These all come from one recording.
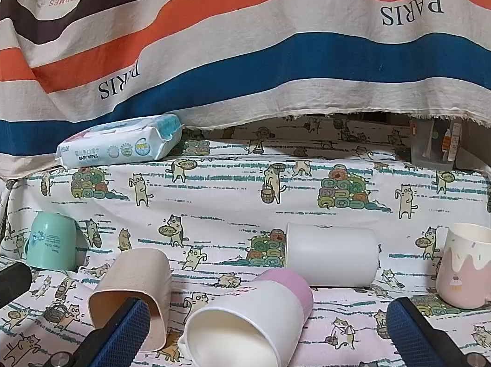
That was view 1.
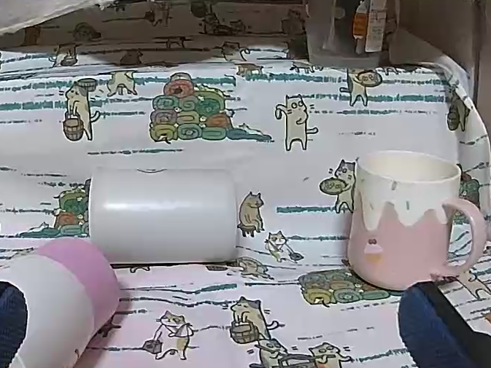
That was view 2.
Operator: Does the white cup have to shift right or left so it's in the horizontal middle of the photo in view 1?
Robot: Left.
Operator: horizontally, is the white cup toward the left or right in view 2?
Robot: Left.
